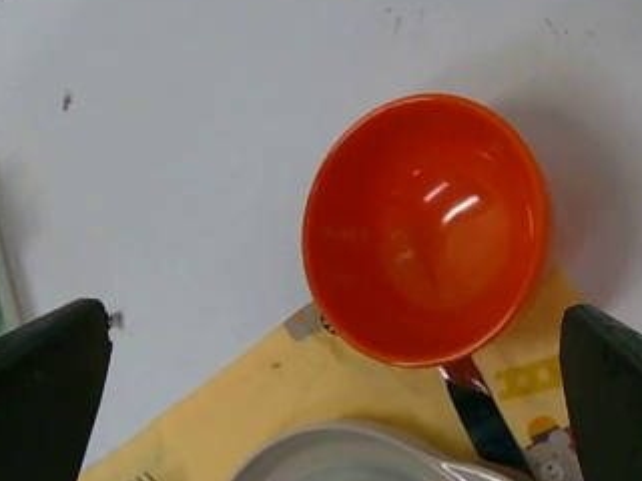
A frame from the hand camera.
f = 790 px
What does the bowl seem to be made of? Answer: Glazed ceramic or glossy plastic
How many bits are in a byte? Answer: Eight
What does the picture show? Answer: A robot gripper's view from above of an orange bowl and a pale dish on a white surface with a yellow cartoon-printed sheet.
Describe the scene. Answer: A shiny orange bowl sits on a white surface, partly over a yellow sheet with cartoon pictures. A pale grey dish is partly visible at the bottom, next to something with a dark, glossy strip. Two black gripper fingers come in from the lower left and right.
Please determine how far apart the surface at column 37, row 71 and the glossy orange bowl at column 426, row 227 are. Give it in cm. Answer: 37.8 cm
